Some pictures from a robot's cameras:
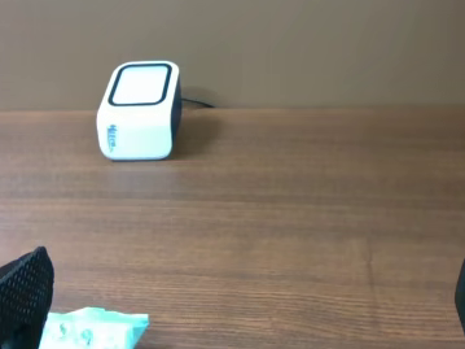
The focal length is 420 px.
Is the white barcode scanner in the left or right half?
left
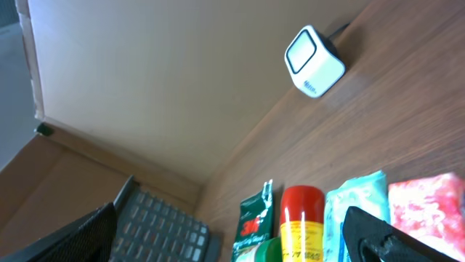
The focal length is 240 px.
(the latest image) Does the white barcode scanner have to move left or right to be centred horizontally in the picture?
left
